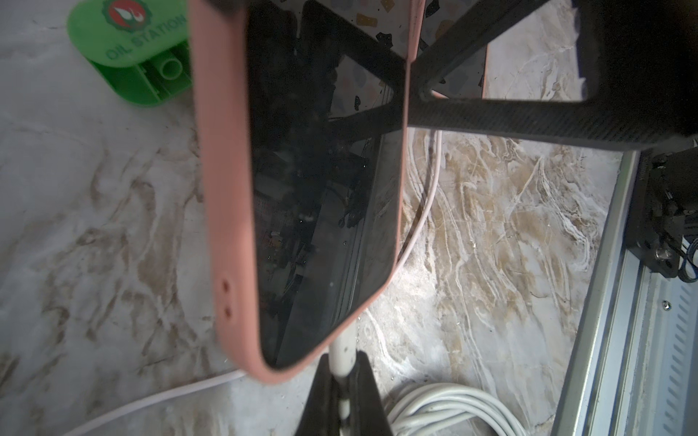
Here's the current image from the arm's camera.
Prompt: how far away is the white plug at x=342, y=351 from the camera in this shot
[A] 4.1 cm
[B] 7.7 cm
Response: [B] 7.7 cm

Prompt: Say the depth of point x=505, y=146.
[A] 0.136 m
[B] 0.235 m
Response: [B] 0.235 m

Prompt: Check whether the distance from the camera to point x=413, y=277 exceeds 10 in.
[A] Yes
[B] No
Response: [B] No

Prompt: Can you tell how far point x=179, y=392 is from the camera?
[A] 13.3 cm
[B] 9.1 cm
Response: [A] 13.3 cm

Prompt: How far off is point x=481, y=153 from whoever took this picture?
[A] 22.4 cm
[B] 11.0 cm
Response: [A] 22.4 cm

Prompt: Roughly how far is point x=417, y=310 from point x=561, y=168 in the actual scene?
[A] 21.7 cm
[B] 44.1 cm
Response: [A] 21.7 cm

